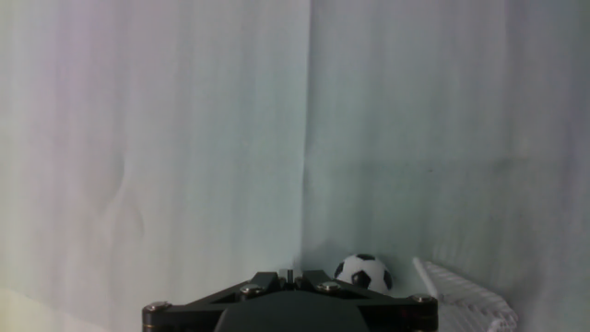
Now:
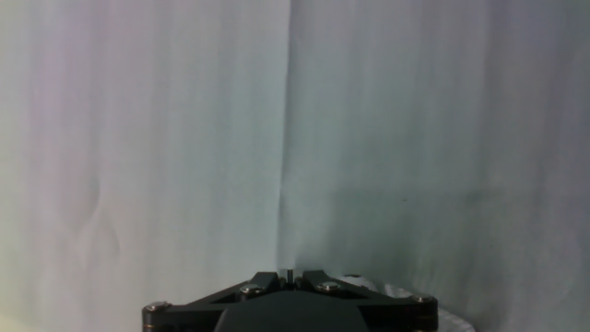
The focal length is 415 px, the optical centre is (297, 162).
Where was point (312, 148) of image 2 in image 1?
[333, 122]
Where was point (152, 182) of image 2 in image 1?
[175, 161]
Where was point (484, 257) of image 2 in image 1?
[513, 228]
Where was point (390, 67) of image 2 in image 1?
[410, 38]
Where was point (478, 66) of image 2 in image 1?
[499, 34]
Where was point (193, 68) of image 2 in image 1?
[214, 47]
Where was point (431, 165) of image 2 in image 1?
[455, 135]
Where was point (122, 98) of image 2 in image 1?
[144, 78]
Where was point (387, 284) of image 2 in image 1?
[415, 257]
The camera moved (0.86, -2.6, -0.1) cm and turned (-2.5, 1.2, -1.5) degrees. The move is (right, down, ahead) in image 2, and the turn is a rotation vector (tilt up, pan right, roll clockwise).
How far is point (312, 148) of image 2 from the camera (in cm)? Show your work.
Same point in image 1: (333, 122)
Lens distortion: small
Without the rotation = (333, 122) rotated by (2.5, -1.2, 1.5) degrees = (326, 105)
Shift in y = 105 - 148 = -43 px
Pixels from centre = 105 - 162 = -57 px
Depth = (focal length * move down - pixels from centre * move ahead) / shift = (415 * (-2.6) - (-57) * (-0.1)) / (-43) = (-1079 - 5.7) / (-43) = -1084.7 / (-43) = 25.2 cm
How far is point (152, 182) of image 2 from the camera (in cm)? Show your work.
Same point in image 1: (175, 161)
Lens distortion: small
Without the rotation = (175, 161) rotated by (2.5, -1.2, 1.5) degrees = (166, 139)
Shift in y = 139 - 182 = -43 px
Pixels from centre = 139 - 162 = -23 px
Depth = (focal length * move down - pixels from centre * move ahead) / shift = (415 * (-2.6) - (-23) * (-0.1)) / (-43) = (-1079 - 2.3) / (-43) = -1081.3 / (-43) = 25.1 cm
